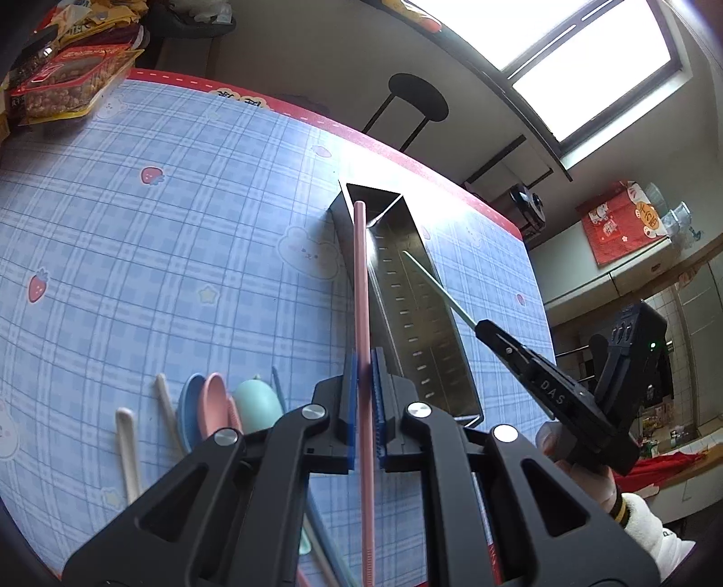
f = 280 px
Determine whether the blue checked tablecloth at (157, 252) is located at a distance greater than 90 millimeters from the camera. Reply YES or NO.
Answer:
YES
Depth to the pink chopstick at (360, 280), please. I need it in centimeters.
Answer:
That's 13.6 centimeters.
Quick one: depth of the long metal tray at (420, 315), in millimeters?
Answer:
The long metal tray at (420, 315) sits about 320 millimeters away.
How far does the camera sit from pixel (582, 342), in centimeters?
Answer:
About 234.9 centimeters from the camera.
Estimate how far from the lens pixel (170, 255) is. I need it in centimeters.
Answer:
Looks like 19.6 centimeters.
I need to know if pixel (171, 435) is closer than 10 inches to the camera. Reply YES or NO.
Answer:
YES
